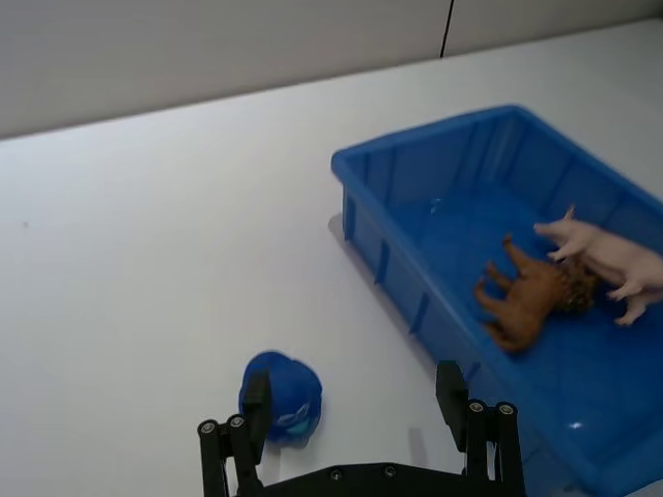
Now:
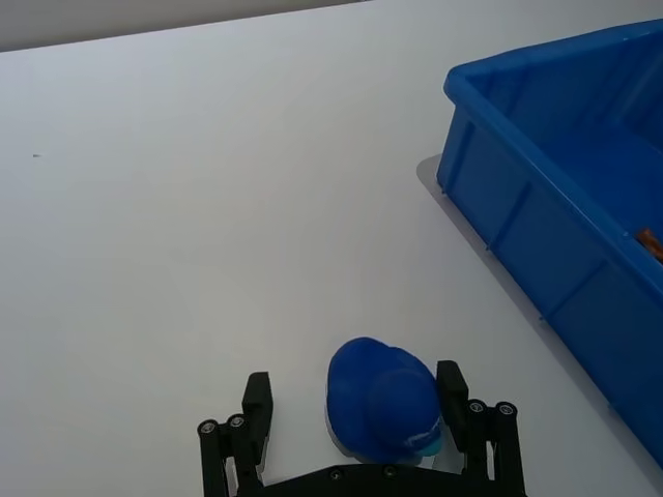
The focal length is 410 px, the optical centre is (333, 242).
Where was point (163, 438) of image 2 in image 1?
[114, 429]
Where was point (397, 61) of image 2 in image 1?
[323, 134]
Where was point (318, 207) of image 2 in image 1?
[247, 256]
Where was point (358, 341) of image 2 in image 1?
[267, 354]
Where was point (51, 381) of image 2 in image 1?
[31, 393]
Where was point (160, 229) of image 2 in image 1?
[121, 277]
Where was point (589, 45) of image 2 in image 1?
[442, 128]
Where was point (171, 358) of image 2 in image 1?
[123, 373]
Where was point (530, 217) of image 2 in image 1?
[390, 258]
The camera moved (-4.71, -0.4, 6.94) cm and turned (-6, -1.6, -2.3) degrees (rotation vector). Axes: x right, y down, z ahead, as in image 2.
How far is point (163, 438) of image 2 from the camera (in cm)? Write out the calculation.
Same point in image 1: (114, 429)
Lens distortion: small
With the camera's turn undone = (114, 429) rotated by (6, 1.6, 2.3) degrees = (131, 369)
Parallax in y = 369 - 438 = -69 px
Pixels from centre = 369 - 242 = 127 px
Depth = (focal length * move down - pixels from centre * move ahead) / parallax = (410 * (-0.4) - 127 * 6.94) / (-69) = (-164 - 881.38) / (-69) = -1045.38 / (-69) = 15.2 cm
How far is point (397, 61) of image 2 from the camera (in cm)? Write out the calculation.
Same point in image 1: (323, 134)
Lens distortion: small
With the camera's turn undone = (323, 134) rotated by (6, 1.6, 2.3) degrees = (340, 87)
Parallax in x = 340 - 397 = -57 px
Pixels from centre = 340 - 333 = 7 px
Depth = (focal length * move right - pixels from centre * move ahead) / parallax = (410 * (-4.71) - 7 * 6.94) / (-57) = (-1931.1 - 48.58) / (-57) = -1979.68 / (-57) = 34.7 cm
